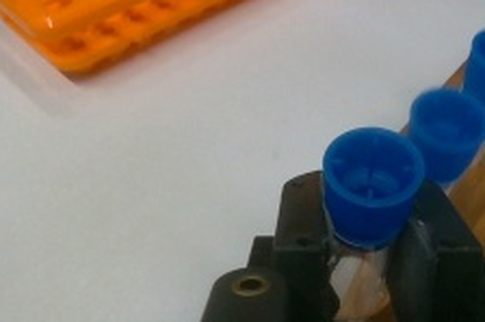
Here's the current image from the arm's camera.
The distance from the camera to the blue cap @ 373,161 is 3.2 in.
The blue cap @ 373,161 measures 0.6 in across.
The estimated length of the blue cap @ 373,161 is 0.8 in.
